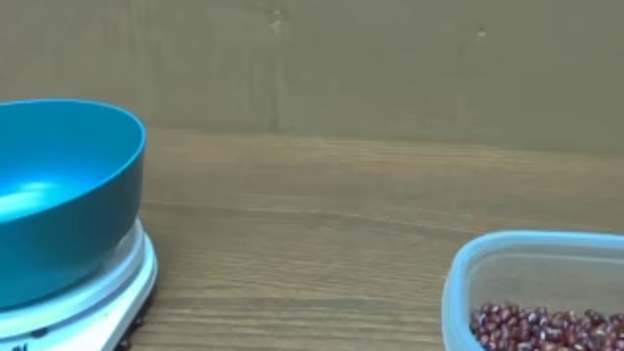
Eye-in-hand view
The camera's distance to the point at column 448, row 86 comes out to 59.4 cm.
The picture puts the point at column 205, row 205 at a depth of 52.5 cm.
Of the point at column 169, row 260 and the point at column 520, row 334, the one with the larger depth is the point at column 169, row 260.
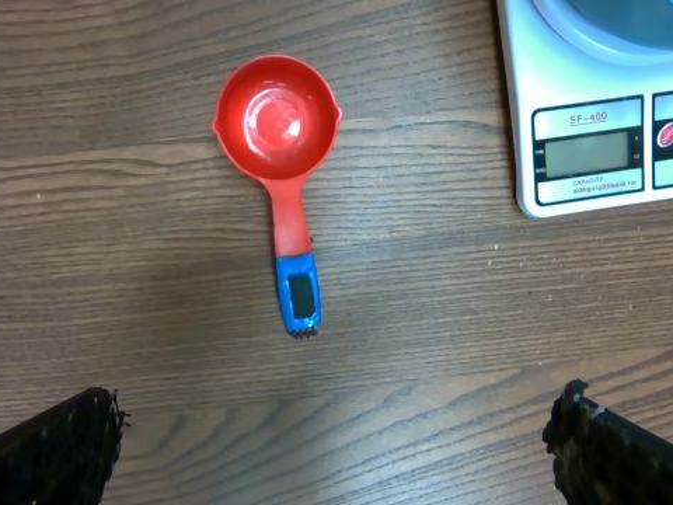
The camera's distance to the point at column 246, row 250 comes out to 27.2 cm.
The picture puts the point at column 204, row 236 at a depth of 27.0 cm.
Of the point at column 239, row 302 and the point at column 585, row 466, the one with the larger depth is the point at column 239, row 302.
